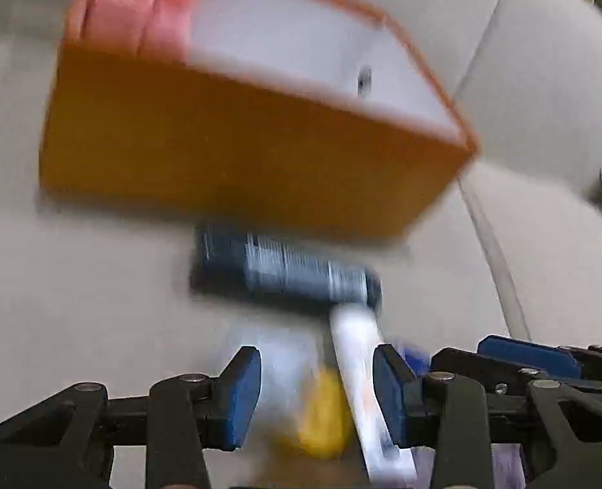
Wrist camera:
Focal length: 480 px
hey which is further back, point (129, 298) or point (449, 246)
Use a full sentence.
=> Comparing point (129, 298) with point (449, 246), the object at greater depth is point (449, 246).
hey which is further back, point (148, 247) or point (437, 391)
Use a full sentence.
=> Comparing point (148, 247) with point (437, 391), the object at greater depth is point (148, 247).
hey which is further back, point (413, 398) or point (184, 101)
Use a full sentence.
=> Comparing point (413, 398) with point (184, 101), the object at greater depth is point (184, 101).
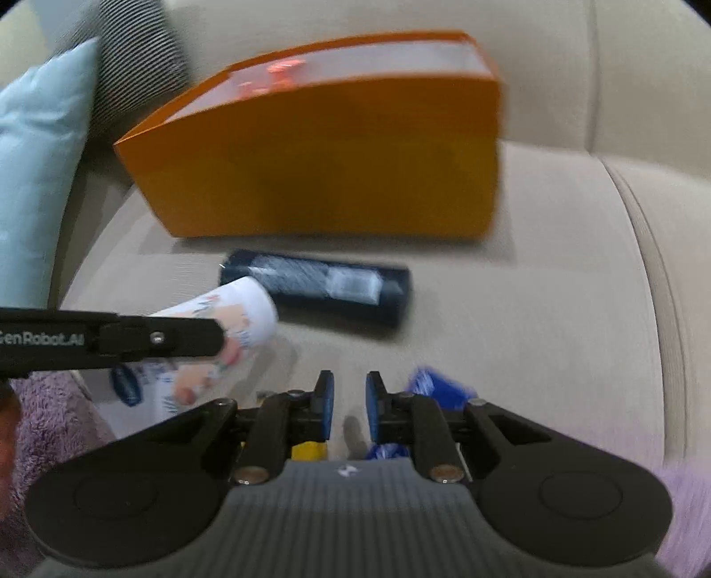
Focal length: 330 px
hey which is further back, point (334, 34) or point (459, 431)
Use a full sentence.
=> Comparing point (334, 34) with point (459, 431), the object at greater depth is point (334, 34).
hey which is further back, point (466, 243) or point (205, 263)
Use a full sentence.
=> Comparing point (466, 243) with point (205, 263), the object at greater depth is point (205, 263).
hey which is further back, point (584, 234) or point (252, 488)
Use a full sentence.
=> Comparing point (584, 234) with point (252, 488), the object at greater depth is point (584, 234).
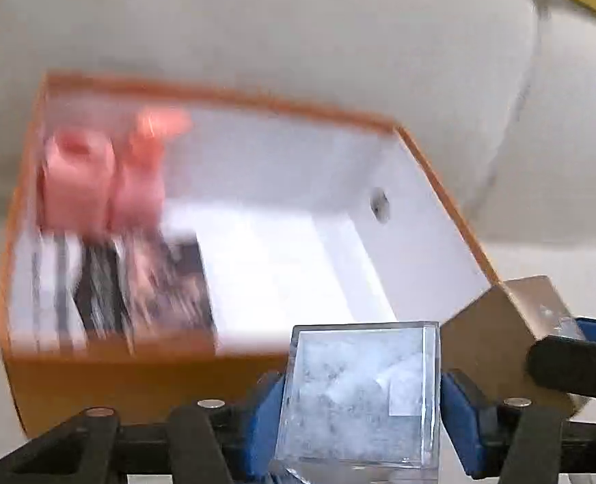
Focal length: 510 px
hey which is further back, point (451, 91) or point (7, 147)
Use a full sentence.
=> Comparing point (451, 91) with point (7, 147), the object at greater depth is point (451, 91).
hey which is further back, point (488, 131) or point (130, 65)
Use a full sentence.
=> Comparing point (488, 131) with point (130, 65), the object at greater depth is point (488, 131).
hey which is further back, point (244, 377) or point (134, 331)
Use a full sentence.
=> Comparing point (244, 377) with point (134, 331), the object at greater depth is point (134, 331).
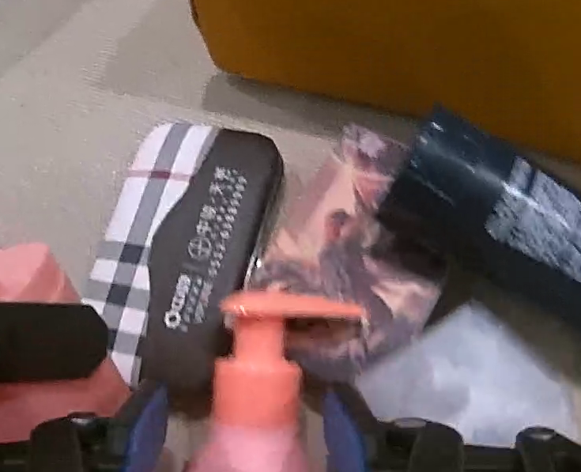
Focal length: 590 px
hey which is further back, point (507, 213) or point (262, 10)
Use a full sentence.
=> Comparing point (507, 213) with point (262, 10), the object at greater depth is point (262, 10).
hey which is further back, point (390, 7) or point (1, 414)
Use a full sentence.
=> Comparing point (390, 7) with point (1, 414), the object at greater depth is point (390, 7).
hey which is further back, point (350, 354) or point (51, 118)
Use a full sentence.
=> Comparing point (350, 354) with point (51, 118), the object at greater depth is point (51, 118).
